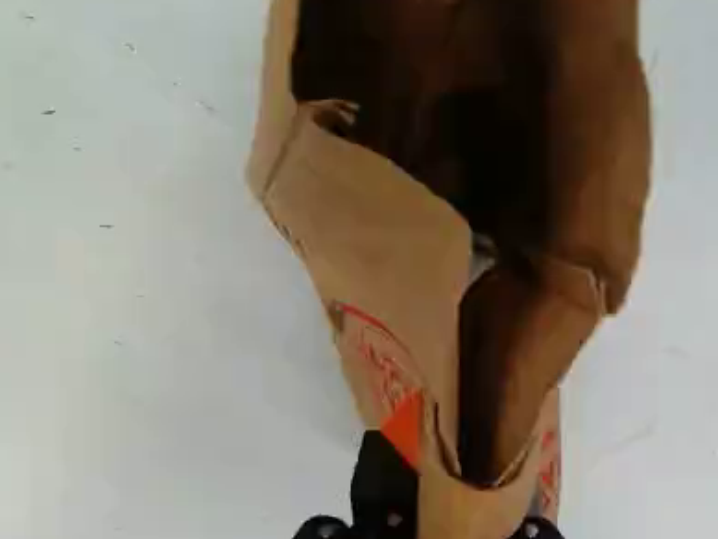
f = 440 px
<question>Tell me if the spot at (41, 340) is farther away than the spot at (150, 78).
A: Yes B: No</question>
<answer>A</answer>
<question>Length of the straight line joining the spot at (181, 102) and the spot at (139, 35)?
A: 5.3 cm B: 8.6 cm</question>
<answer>A</answer>
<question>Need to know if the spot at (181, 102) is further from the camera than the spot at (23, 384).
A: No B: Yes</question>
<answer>A</answer>
